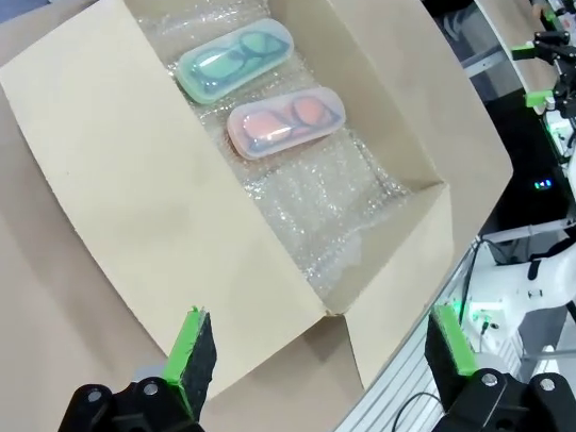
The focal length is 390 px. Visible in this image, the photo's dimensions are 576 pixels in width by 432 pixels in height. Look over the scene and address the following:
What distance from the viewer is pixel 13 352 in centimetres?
26.5

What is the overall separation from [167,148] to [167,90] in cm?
4.8

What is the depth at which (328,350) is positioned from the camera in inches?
17.29

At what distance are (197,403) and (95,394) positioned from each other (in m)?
0.034

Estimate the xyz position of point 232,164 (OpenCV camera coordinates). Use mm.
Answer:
(-60, -55, 411)

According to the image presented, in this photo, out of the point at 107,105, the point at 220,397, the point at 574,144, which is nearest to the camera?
the point at 107,105

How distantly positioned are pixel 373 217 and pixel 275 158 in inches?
5.92

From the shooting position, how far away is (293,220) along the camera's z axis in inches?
17.24

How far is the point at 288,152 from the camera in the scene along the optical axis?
45.6 centimetres

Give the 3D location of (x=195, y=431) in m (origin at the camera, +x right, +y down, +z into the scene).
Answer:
(-0.022, 0.050, 0.079)

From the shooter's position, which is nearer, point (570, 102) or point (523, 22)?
point (570, 102)

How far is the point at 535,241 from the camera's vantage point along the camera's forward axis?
2314mm

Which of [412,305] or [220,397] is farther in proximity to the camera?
[412,305]

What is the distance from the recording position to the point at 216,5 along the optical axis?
0.431 metres

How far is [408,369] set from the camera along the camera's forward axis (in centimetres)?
70.4

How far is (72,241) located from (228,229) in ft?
0.501

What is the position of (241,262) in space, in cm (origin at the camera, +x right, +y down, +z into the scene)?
(-3.7, 3.7, 30.5)

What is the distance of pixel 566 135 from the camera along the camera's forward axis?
62.19 inches

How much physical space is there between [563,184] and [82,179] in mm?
2204

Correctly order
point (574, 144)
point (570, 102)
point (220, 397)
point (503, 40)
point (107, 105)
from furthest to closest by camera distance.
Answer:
point (574, 144), point (503, 40), point (570, 102), point (220, 397), point (107, 105)

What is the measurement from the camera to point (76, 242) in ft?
1.048

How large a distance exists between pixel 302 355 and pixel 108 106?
0.327 metres

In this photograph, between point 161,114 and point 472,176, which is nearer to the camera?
point 161,114
